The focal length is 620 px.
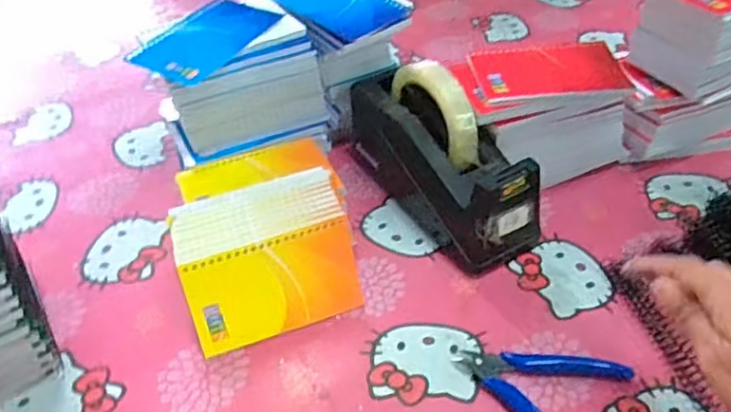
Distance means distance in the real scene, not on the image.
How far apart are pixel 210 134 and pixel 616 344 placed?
38.2cm

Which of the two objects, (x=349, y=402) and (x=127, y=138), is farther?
(x=127, y=138)

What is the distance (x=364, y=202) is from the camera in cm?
60.3

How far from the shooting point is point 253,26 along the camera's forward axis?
22.51 inches

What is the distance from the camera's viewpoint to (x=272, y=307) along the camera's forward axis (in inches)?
19.00

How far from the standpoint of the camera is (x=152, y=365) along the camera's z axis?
0.48m

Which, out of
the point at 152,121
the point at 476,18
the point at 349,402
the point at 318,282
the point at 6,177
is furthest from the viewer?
the point at 476,18

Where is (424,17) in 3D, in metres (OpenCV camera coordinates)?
(0.083, -0.265, 0.875)

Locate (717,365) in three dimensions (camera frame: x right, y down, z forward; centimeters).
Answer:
(18.1, 8.2, 32.0)

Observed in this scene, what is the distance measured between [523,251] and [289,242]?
210 mm

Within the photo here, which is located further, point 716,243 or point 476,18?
point 476,18

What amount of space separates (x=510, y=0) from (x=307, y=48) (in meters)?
0.49

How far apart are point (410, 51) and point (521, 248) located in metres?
0.38

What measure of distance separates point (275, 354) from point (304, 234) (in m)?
0.10

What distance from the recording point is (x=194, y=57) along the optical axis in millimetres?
532

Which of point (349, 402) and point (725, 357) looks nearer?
point (725, 357)

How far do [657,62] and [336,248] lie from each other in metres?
0.35

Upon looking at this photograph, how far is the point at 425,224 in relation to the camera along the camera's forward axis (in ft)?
1.87

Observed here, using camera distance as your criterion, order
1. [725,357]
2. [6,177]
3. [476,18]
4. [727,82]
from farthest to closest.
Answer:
[476,18], [6,177], [727,82], [725,357]

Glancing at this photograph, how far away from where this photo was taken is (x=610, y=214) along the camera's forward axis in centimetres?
58.3

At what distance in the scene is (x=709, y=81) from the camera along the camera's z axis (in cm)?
55.4

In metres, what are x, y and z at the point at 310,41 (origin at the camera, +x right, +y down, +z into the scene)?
(-0.050, -0.149, 0.564)

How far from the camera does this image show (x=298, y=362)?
0.47 metres
